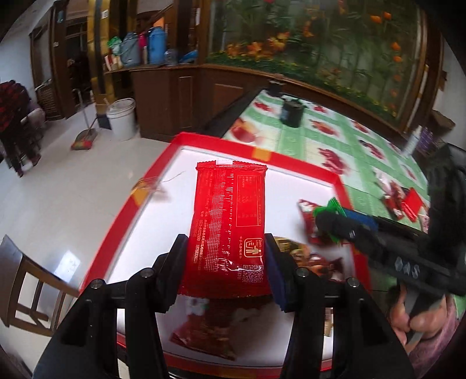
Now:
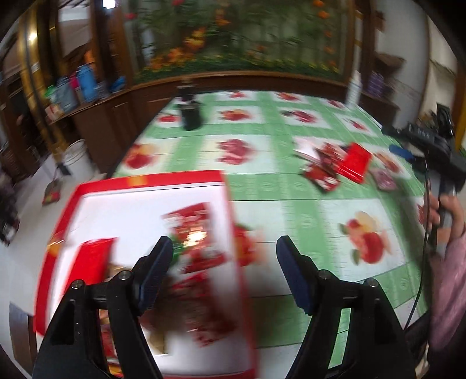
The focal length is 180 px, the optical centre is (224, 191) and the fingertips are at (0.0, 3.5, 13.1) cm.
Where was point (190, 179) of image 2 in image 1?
[311, 173]
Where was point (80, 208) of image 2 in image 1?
[176, 160]
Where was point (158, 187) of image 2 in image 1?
[278, 169]
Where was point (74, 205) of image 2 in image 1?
[172, 154]
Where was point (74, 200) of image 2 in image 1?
[171, 148]
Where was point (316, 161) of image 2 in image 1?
[390, 193]
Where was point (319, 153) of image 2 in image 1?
[391, 188]
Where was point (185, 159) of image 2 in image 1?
[293, 152]
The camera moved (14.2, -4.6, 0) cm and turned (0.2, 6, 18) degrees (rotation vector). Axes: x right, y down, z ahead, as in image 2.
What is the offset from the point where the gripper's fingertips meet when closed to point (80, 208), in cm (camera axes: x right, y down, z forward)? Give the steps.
In image 1: (176, 160)
Lens distortion: too large to triangulate
Estimated depth ≈ 23.4 cm
Right of the camera ≈ -24.5 cm
Down from the camera ≈ 3.0 cm
From the fingertips = (right, down, depth) − fingertips = (-24.5, 3.0, 23.4) − (0.0, 3.5, 13.1) = (-24.5, -0.5, 10.3) cm
Is that point where the fingertips would close? no
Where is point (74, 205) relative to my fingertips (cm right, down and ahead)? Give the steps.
In image 1: (172, 154)
Lens distortion: too large to triangulate
Estimated depth ≈ 22.1 cm
Right of the camera ≈ -24.9 cm
Down from the camera ≈ 2.5 cm
From the fingertips = (right, down, depth) − fingertips = (-24.9, 2.5, 22.1) − (0.0, 3.5, 13.1) = (-24.9, -1.0, 9.0) cm
Is that point where the fingertips would close? no
